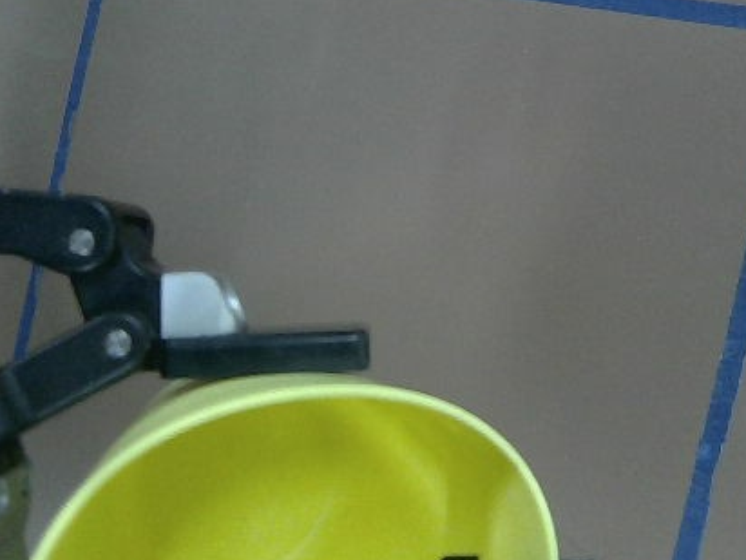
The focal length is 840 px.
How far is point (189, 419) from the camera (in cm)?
16.0
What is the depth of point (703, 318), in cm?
36.3
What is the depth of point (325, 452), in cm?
19.3
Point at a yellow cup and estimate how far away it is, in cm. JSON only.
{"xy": [286, 484], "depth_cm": 19.5}
